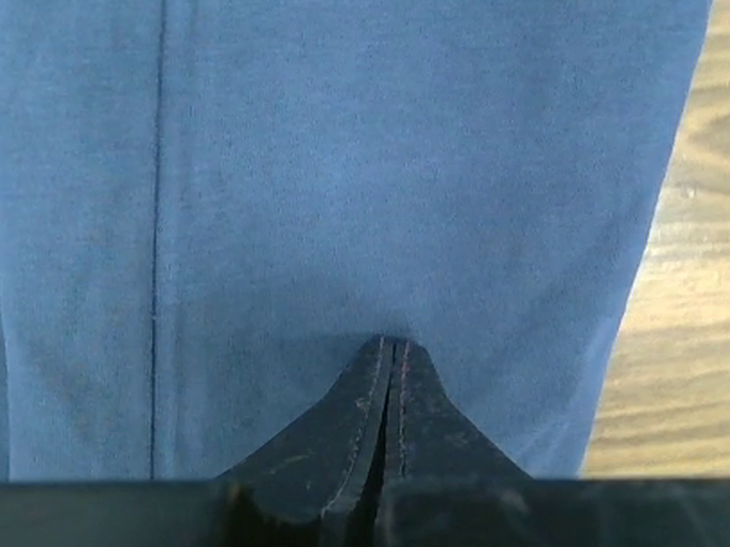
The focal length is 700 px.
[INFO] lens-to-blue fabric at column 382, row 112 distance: 12.7 centimetres
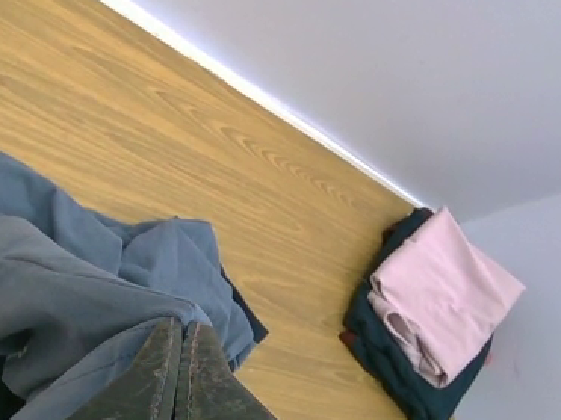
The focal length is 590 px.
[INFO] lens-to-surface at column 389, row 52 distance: 69.0 centimetres
